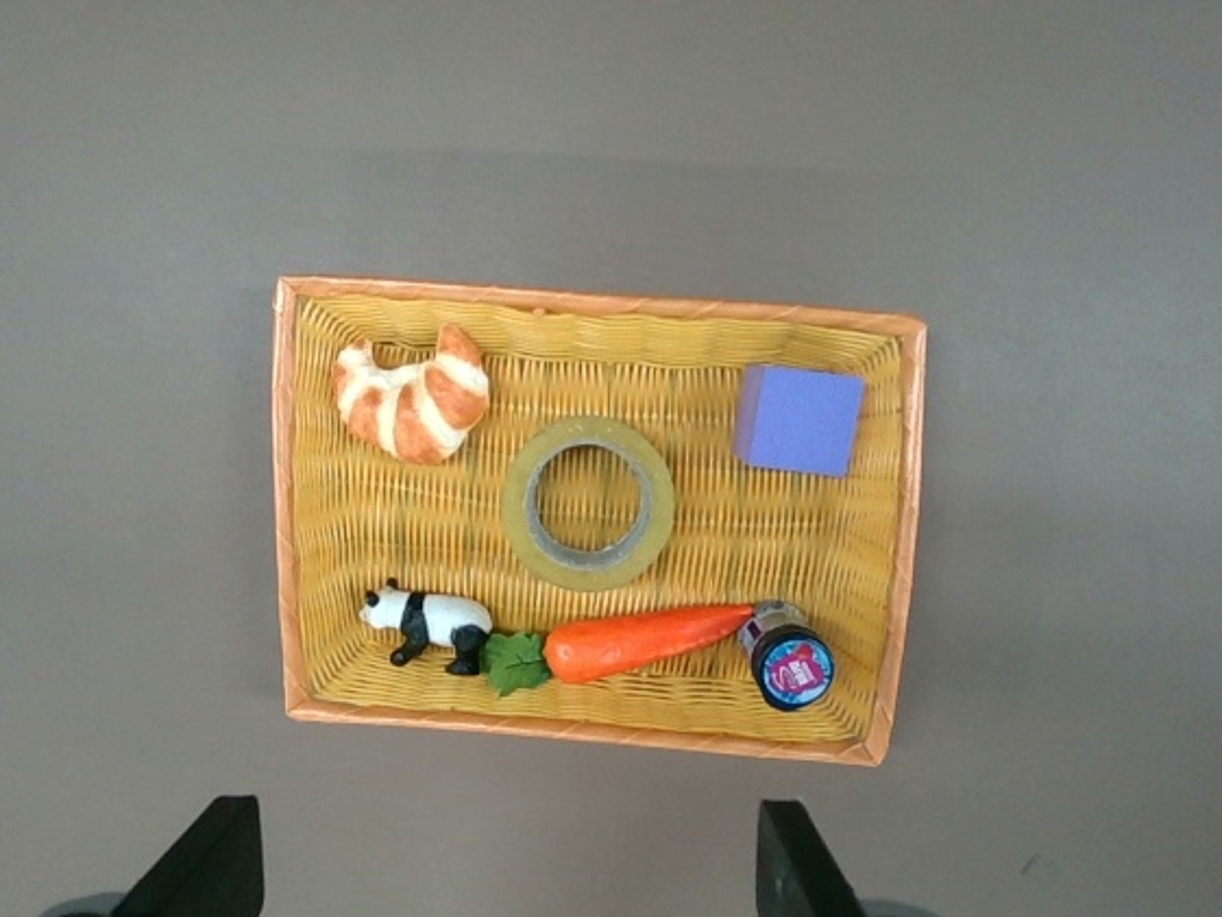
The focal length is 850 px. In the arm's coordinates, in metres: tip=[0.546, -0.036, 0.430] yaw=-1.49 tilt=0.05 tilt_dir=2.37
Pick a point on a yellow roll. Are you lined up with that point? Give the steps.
Yellow roll: at (582, 571)
Where the gripper would land: (572, 550)
Error right in the image ≈ 0.007 m
Error up in the image ≈ -0.011 m
Image right, in the arm's axes = (cos(yaw), sin(yaw)) = (cos(-1.49), sin(-1.49)) = (0.081, -0.997)
Image up, in the arm's axes = (-sin(yaw), cos(yaw)) = (0.997, 0.081)
Move = error right · image right + error up · image up = 0.007 · (0.081, -0.997) + (-0.011) · (0.997, 0.081) = (-0.010, -0.008) m
Goal = tip + move = (0.546, -0.036) + (-0.010, -0.008) = (0.536, -0.044) m
Length of the move = √((-0.010)² + (-0.008)²) = 0.013 m
Lined up (within 0.02 m)? 0.013 < 0.02, so yes
